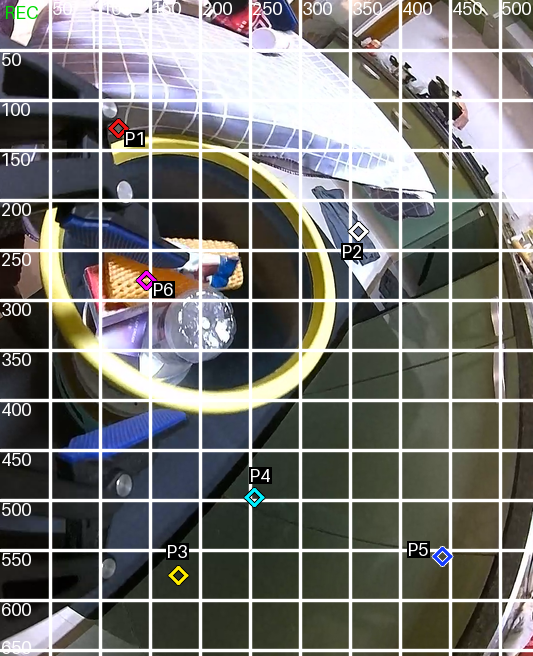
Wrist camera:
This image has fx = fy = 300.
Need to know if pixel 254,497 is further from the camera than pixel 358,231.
No.
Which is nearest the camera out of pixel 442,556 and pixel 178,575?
pixel 442,556
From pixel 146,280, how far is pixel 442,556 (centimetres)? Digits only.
43.1
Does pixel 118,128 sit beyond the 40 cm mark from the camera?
No.
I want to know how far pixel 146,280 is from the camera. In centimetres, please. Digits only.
24.9
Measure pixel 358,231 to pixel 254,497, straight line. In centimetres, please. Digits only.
156.6
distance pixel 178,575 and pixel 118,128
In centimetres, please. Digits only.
75.9
